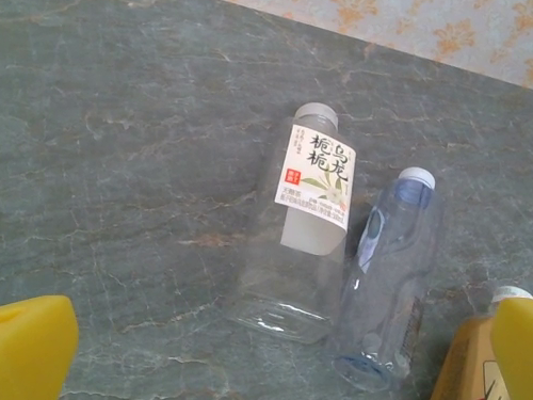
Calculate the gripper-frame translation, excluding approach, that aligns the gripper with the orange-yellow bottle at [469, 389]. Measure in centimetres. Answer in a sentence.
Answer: Aiming the tool tip at the orange-yellow bottle at [469, 389] without moving forward requires 11.3cm to the right and 16.2cm down.
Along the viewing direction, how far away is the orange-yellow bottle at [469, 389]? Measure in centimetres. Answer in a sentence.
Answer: The orange-yellow bottle at [469, 389] sits 25.2cm from the camera.
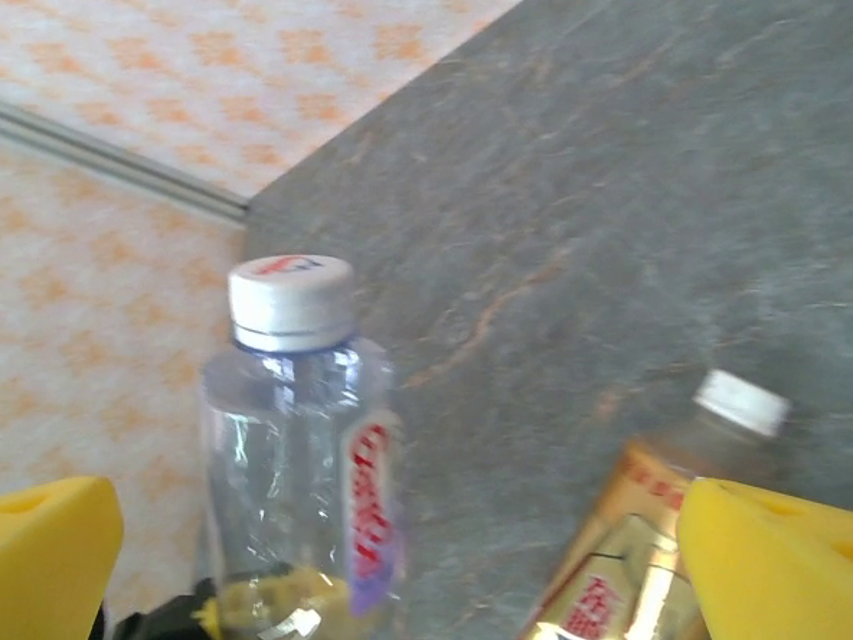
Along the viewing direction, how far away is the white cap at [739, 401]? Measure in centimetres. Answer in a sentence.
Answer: The white cap at [739, 401] sits 22.6cm from the camera.
